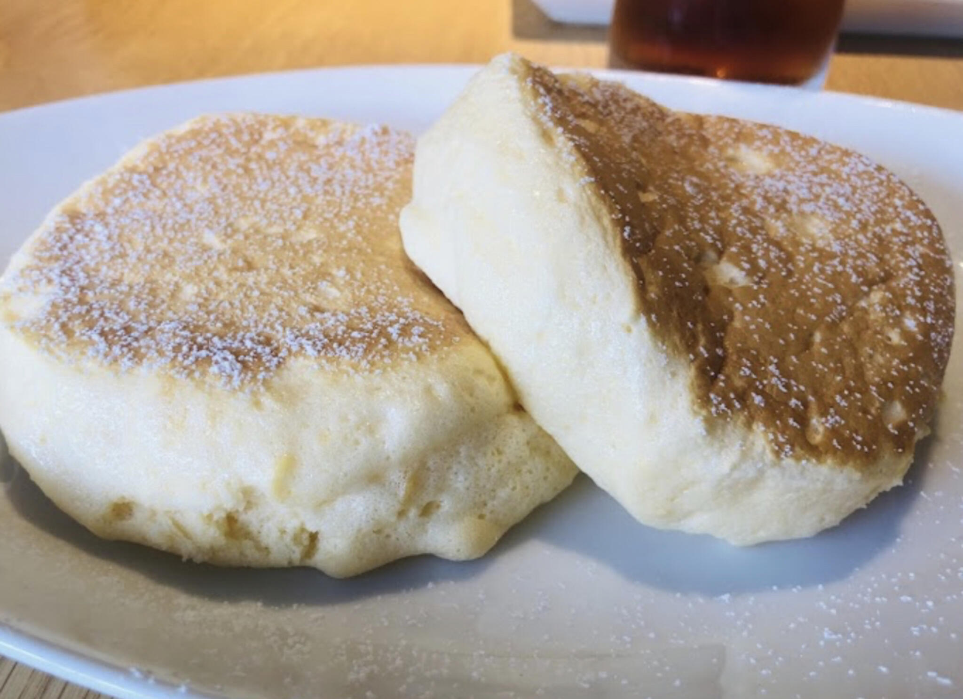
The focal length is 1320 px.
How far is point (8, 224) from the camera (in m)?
0.30
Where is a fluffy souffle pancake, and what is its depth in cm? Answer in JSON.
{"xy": [690, 298], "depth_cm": 22.9}
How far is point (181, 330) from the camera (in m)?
0.23
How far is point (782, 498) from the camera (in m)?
0.23
